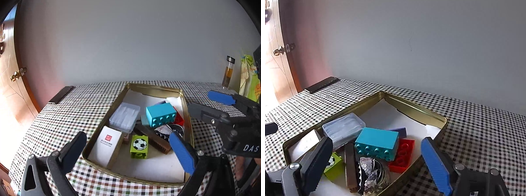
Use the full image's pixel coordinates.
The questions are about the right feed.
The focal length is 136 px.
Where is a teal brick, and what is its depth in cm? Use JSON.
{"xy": [377, 145], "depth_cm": 19.1}
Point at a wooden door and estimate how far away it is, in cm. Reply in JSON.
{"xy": [282, 54], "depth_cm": 73.8}
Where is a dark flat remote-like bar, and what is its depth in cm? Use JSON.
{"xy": [322, 84], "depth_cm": 57.0}
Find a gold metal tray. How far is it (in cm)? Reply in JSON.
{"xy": [408, 173], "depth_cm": 16.8}
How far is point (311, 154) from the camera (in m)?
0.083
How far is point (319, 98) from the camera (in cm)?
47.4
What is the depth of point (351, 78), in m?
0.629
